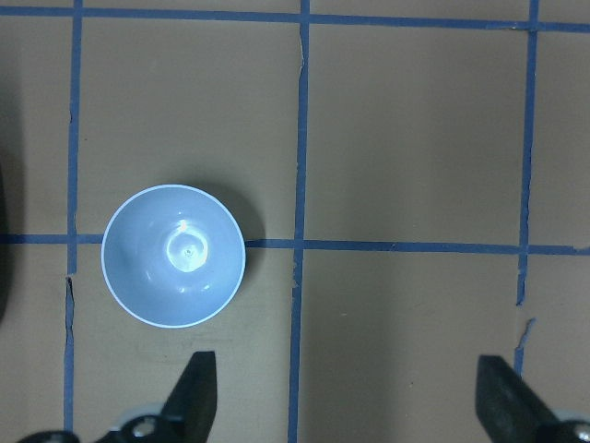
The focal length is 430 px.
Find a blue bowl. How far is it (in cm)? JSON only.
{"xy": [172, 256], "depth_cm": 45.3}
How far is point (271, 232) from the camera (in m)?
0.460
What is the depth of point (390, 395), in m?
0.462
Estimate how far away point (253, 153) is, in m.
0.457
